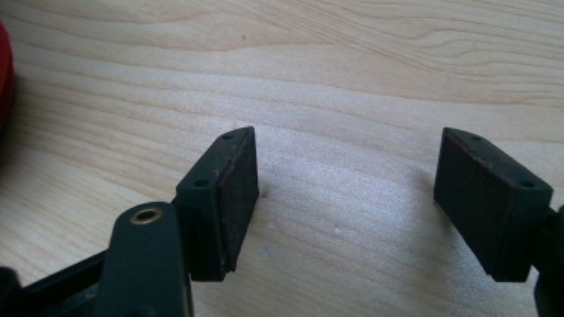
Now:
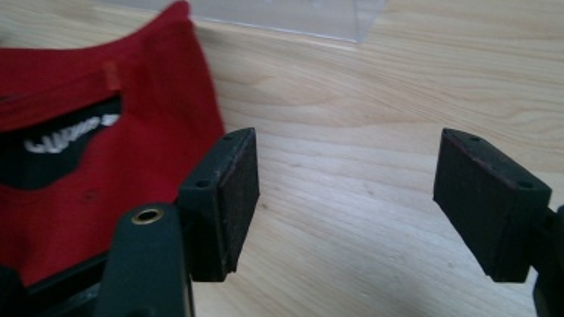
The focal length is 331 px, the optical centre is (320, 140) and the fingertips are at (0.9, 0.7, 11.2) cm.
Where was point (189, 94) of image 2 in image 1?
out of view
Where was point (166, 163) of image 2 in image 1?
out of view
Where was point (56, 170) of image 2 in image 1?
out of view
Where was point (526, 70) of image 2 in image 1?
out of view
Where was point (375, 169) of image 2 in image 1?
[249, 104]
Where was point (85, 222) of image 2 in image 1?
out of view
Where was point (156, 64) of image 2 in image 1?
out of view
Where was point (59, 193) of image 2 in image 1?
out of view
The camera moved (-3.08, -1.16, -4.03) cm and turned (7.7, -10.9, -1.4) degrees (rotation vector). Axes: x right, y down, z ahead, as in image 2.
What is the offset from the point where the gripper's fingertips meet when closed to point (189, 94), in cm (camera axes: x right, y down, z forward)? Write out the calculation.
Same point in image 1: out of view, so can't triangulate
Estimated depth ~ 19.4 cm
Right of the camera = (x - centre x) * depth / focal length = (189 - 320) * 19.4 / 331 = -7.7 cm
Down from the camera = (y - centre y) * depth / focal length = (94 - 140) * 19.4 / 331 = -2.7 cm
From the fingertips = (right, down, depth) - fingertips = (-7.7, -2.7, 19.4) - (0.9, 0.7, 11.2) = (-8.6, -3.4, 8.2) cm
Would the fingertips close on that exact spot? no
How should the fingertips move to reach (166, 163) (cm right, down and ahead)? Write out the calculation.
Same point in image 1: out of view, so can't triangulate
Estimated depth ~ 18.4 cm
Right of the camera ~ -8.7 cm
Down from the camera ~ 1.2 cm
From the fingertips = (right, down, depth) - fingertips = (-8.7, 1.2, 18.4) - (0.9, 0.7, 11.2) = (-9.6, 0.5, 7.2) cm
Would the fingertips close on that exact spot? no
